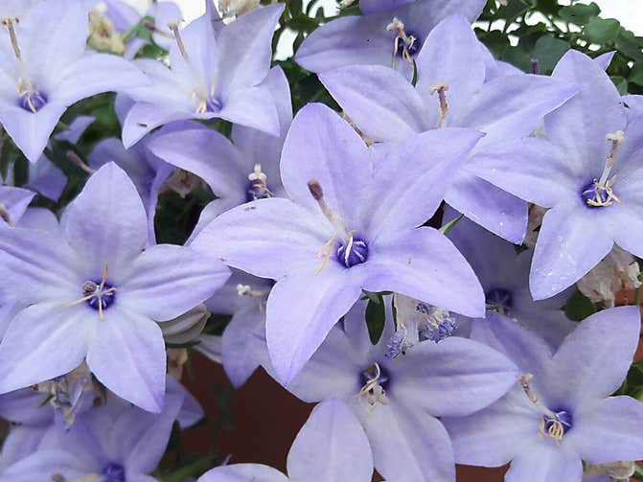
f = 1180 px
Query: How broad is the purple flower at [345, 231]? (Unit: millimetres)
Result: 37 mm.
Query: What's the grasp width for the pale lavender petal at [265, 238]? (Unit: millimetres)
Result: 11 mm.
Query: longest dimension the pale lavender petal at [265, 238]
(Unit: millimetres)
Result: 20 mm.
